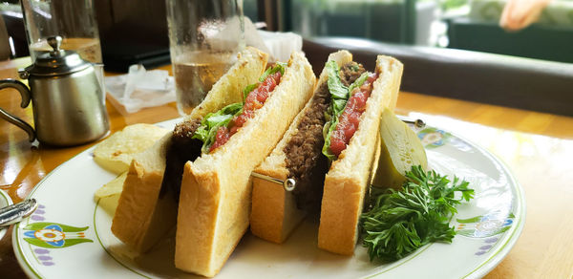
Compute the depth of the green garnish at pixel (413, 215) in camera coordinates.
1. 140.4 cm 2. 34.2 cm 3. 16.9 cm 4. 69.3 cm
2.
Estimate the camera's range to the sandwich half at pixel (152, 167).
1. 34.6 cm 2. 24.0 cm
1.
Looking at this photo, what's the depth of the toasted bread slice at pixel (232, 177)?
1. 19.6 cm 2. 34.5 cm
2.
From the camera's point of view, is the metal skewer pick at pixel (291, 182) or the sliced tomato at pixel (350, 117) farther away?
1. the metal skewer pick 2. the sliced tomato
2.
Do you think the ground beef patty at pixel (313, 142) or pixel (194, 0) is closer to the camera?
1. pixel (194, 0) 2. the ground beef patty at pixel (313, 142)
2.
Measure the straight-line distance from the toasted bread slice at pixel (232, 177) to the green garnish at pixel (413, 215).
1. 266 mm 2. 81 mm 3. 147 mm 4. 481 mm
2.
